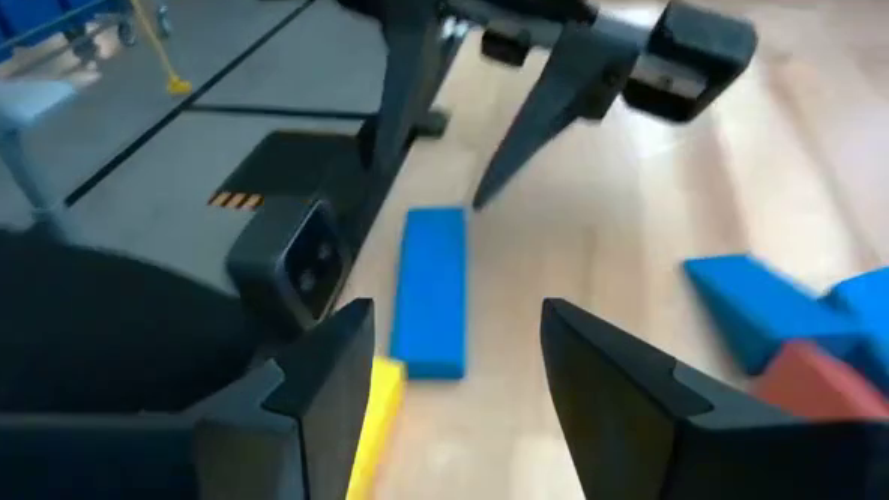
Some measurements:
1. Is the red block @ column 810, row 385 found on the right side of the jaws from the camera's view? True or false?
True
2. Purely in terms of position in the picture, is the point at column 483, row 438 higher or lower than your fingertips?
Lower
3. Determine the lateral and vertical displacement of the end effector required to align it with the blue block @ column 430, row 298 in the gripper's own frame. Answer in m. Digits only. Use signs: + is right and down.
(-0.003, 0.045)
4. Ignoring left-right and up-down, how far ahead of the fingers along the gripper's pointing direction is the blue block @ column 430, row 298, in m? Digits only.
0.091
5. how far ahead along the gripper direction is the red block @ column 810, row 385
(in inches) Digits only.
1.2
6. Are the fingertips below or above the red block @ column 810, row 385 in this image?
Above
